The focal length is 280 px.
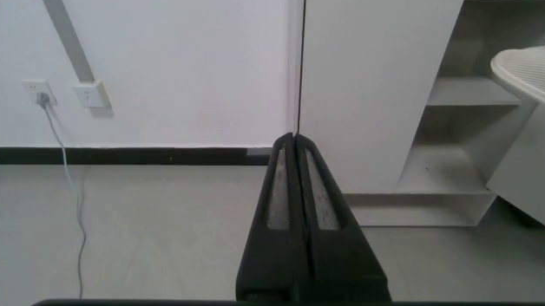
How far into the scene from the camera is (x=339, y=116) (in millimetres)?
530

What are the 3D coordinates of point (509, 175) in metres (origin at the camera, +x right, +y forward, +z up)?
(0.515, 0.607, -0.049)

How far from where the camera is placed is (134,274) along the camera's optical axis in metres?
0.647

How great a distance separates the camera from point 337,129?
1.796 feet

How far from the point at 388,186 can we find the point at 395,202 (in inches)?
6.32

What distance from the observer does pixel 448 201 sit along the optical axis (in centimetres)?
77.9

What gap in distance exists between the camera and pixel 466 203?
75.1 cm

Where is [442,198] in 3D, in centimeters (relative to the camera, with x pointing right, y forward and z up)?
(47.3, 78.3, -12.9)

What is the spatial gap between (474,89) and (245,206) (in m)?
0.608

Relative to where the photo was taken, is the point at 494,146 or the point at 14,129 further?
the point at 14,129

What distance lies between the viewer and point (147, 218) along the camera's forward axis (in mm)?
753

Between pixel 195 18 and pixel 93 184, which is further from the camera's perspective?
pixel 93 184

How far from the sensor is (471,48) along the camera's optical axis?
691 mm

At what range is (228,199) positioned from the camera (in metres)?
0.798

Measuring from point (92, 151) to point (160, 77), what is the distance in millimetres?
346

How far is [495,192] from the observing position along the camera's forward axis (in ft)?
2.113

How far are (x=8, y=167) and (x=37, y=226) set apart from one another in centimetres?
30.5

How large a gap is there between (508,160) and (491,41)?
282 mm

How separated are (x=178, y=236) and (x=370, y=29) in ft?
2.071

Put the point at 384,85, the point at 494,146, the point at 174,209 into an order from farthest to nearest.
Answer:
the point at 174,209 > the point at 494,146 > the point at 384,85

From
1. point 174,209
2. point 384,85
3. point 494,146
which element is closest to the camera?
point 384,85

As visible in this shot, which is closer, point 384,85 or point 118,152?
point 384,85

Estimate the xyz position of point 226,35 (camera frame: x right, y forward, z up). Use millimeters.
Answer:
(-111, 682, 283)
